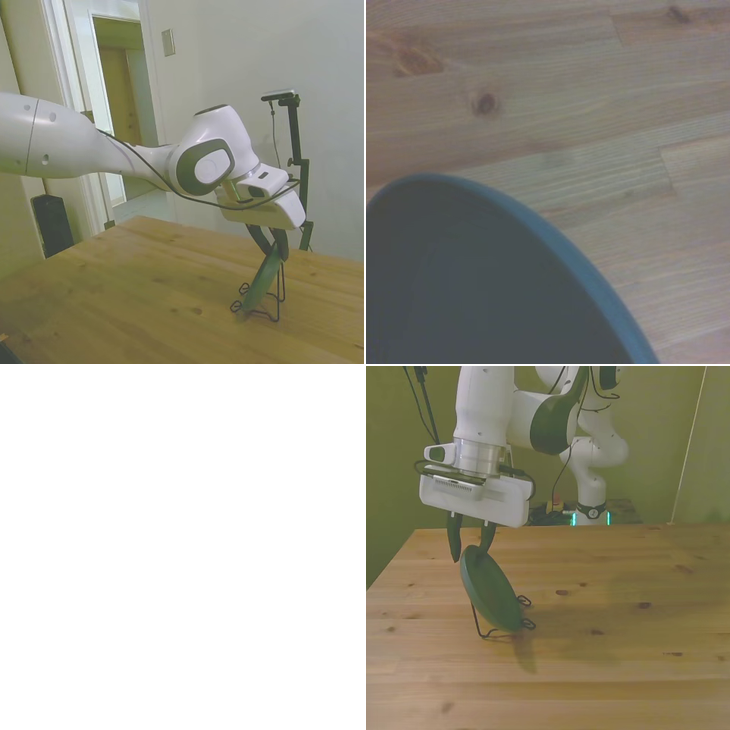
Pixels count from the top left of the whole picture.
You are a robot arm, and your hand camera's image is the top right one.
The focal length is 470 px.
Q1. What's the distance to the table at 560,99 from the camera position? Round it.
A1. 0.35 metres

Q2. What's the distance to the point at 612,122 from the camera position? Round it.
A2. 0.35 metres

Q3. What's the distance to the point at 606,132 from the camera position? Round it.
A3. 0.35 metres

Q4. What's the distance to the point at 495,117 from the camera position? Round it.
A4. 0.34 metres

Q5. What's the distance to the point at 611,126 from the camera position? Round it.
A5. 0.35 metres

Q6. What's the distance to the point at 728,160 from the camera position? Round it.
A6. 0.36 metres

